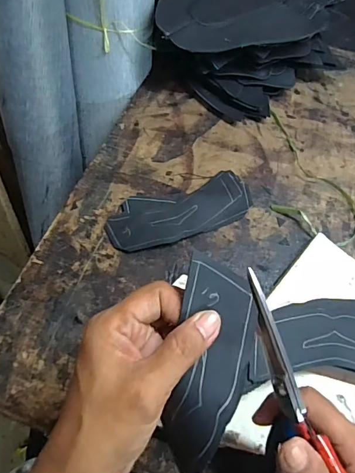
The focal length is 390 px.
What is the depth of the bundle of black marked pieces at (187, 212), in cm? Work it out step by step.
Endpoints: (106, 233), (249, 192)
True span ~ 17.3 cm
Span in pixels = sqrt((249 - 106)**2 + (233 - 192)**2) = 149 px
Depth = focal length * true span / span in pixels = 390 * 17.3 / 149 = 45.3 cm
